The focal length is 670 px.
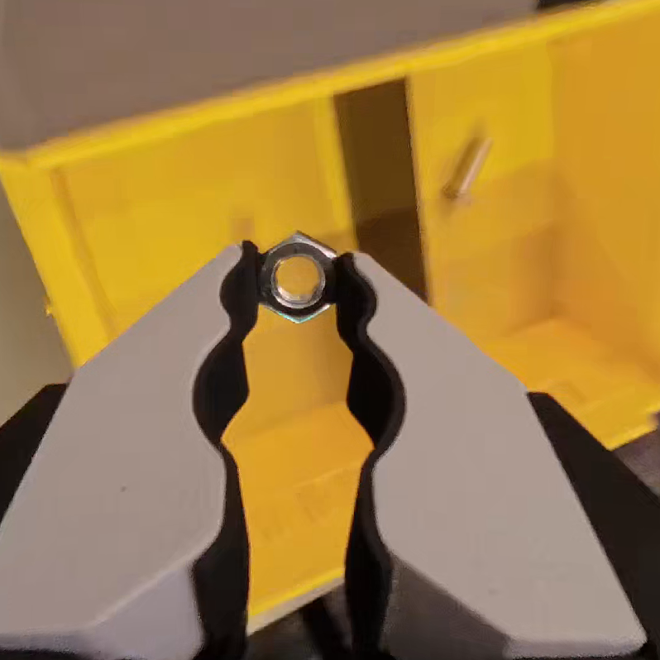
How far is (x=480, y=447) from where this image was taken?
86 millimetres

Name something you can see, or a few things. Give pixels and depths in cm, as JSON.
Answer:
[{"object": "silver hex nut", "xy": [295, 289], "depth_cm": 14.5}, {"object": "bin", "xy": [622, 218], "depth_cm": 36.0}]

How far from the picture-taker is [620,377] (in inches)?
15.06

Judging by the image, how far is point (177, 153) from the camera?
0.299 metres

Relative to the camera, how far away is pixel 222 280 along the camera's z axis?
11.8 centimetres

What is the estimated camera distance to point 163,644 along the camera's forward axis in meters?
0.068

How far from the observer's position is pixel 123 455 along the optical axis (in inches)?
3.23

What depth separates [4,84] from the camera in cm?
26.2

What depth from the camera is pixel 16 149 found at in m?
0.273
